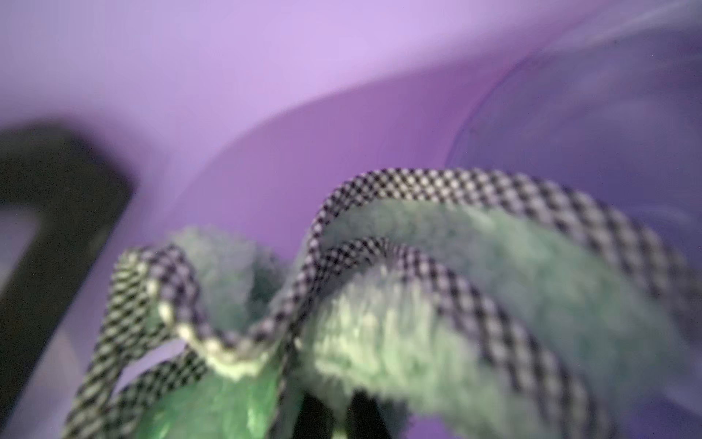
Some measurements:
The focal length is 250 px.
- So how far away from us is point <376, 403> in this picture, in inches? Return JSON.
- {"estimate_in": 2.7}
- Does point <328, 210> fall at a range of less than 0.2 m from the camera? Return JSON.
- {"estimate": true}
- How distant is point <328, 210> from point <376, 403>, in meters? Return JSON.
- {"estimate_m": 0.056}
